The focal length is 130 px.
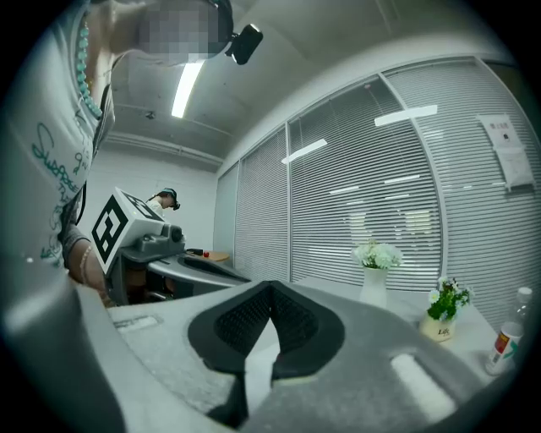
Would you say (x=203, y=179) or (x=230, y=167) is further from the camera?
(x=203, y=179)

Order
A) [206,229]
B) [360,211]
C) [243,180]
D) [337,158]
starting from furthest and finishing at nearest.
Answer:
[206,229] > [243,180] > [337,158] > [360,211]

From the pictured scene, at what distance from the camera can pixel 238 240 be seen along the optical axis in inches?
74.21

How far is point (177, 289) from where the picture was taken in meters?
0.087

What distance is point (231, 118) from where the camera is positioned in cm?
239.8

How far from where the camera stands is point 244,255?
67.55 inches

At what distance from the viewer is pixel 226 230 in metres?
2.263

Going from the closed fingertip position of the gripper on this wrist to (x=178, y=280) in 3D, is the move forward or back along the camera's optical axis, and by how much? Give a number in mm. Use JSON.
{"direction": "back", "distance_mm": 19}

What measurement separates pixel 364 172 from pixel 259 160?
1362mm

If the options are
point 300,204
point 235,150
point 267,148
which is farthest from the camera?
point 235,150

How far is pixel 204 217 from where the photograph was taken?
2.823m

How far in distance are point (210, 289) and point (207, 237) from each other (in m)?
3.100

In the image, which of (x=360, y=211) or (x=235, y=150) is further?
(x=235, y=150)

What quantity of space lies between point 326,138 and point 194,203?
2929mm

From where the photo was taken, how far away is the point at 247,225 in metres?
1.746

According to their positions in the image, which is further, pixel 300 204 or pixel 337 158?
pixel 300 204

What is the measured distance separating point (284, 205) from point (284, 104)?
57.58 inches

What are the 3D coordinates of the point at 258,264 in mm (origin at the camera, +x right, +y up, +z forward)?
(-174, -574, 1474)

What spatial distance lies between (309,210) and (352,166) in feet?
1.568

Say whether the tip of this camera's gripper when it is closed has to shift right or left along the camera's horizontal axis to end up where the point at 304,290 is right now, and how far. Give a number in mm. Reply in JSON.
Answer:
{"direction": "right", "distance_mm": 32}

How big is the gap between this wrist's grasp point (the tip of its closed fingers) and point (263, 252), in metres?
1.373

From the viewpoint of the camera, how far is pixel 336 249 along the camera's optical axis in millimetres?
852

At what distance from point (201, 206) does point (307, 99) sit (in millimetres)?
2908

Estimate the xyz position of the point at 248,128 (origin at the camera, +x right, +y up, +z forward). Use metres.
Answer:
(-0.446, 1.647, 2.104)

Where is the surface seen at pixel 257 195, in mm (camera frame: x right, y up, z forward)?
(-200, 272, 1645)

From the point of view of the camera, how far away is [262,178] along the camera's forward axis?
5.289 feet

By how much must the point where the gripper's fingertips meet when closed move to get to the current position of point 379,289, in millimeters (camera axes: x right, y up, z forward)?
(303, -150, 158)
